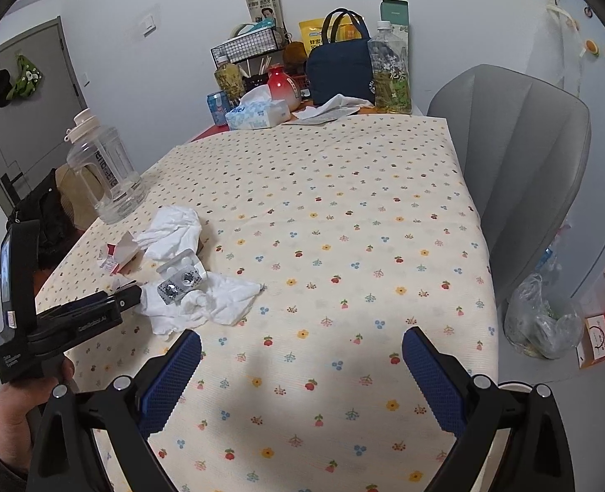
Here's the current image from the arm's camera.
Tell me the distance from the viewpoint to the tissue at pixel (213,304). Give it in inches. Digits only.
7.7
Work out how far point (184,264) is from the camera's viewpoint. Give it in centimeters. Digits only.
21.6
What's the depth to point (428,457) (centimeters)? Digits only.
9.4
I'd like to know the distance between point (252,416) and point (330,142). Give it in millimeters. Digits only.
416
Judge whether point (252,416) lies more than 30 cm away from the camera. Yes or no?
no
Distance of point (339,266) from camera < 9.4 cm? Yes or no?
no
